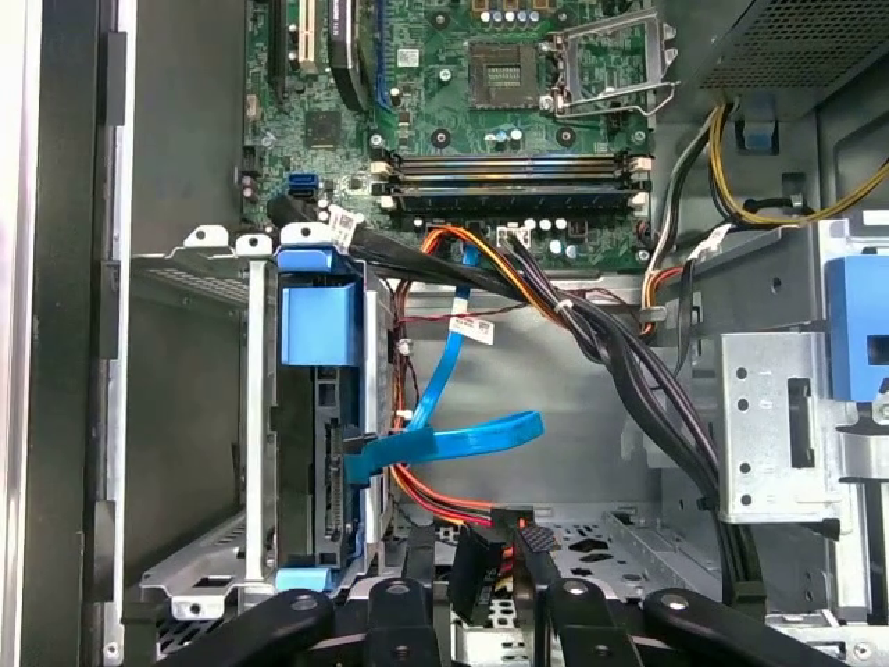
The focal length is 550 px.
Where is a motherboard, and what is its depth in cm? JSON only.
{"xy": [414, 114], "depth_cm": 33.2}
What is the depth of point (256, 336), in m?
0.187
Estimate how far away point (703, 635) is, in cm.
10.0
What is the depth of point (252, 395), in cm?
18.6
